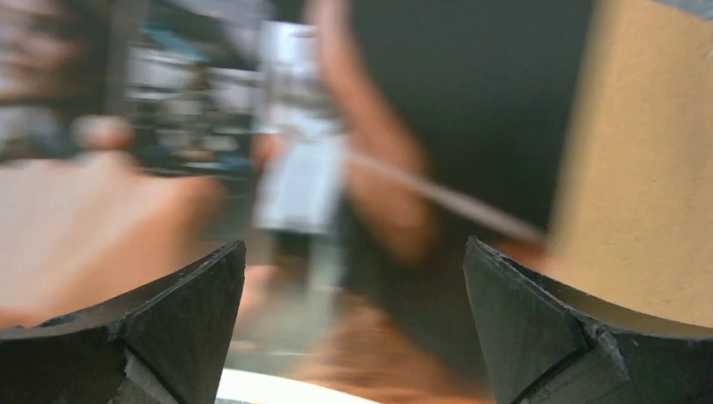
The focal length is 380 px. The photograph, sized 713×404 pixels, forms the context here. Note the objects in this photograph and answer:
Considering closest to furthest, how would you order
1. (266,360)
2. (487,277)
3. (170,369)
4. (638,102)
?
(170,369) < (487,277) < (638,102) < (266,360)

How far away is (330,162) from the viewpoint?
23.0 cm

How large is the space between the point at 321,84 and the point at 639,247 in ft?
0.626

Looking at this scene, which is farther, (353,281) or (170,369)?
(353,281)

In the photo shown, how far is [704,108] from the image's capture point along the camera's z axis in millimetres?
182

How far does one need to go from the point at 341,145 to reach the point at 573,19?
0.458 ft

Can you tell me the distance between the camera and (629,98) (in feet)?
0.624

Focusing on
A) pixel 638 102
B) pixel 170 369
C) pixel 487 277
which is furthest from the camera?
pixel 638 102

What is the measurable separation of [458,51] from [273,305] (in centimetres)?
18.3

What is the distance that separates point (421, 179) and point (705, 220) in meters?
0.135

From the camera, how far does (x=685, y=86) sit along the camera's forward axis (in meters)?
0.184

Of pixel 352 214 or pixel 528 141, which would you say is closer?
pixel 528 141

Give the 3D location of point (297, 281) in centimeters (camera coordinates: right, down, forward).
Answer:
(-3.5, 4.8, 23.1)

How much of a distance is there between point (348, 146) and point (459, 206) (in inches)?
2.87

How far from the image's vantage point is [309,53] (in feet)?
0.773

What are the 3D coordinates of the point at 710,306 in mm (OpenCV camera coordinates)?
(165, 49, 177)

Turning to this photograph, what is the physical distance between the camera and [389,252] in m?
0.217

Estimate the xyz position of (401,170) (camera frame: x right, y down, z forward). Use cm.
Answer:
(2.6, -1.8, 21.8)

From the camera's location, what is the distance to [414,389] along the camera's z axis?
0.209 metres

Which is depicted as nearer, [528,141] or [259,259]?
[528,141]

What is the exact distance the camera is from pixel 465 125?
21.0 centimetres

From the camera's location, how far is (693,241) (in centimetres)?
18.0

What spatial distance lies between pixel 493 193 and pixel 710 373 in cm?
16.1
